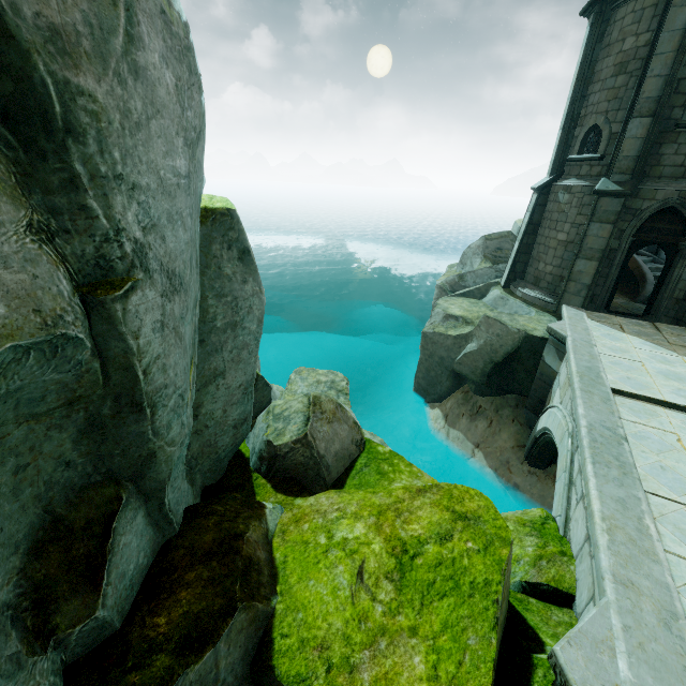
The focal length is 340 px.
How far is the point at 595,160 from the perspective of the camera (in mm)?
11641

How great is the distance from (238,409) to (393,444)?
9.95 m

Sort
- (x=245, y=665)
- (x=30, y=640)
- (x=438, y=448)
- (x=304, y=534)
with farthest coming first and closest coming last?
(x=438, y=448) > (x=304, y=534) > (x=245, y=665) > (x=30, y=640)

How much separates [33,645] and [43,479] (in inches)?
43.4

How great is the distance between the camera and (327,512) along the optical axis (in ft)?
15.2

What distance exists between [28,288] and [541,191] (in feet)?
53.6

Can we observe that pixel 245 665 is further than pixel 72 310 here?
Yes

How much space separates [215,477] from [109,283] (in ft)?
13.6

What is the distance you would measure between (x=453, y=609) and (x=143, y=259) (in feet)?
15.0

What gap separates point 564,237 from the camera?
12.8m

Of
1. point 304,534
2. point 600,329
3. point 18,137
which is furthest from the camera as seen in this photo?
point 600,329

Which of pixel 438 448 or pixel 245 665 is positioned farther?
pixel 438 448

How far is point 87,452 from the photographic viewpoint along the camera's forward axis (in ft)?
9.14

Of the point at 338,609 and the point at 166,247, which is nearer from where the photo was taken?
the point at 166,247

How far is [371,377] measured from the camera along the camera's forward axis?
22.4 metres

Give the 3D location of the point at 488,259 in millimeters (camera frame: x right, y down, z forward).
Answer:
(7761, -4439, 18328)

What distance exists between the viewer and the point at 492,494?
37.0 ft

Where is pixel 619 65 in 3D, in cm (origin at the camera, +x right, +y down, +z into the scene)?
(874, -877, 1086)

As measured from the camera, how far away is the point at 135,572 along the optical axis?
10.4ft

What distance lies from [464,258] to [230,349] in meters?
18.1

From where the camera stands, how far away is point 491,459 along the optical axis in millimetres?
12031

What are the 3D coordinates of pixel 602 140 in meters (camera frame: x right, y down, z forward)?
(8.67, -6.74, 11.44)

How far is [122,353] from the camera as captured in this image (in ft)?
8.24
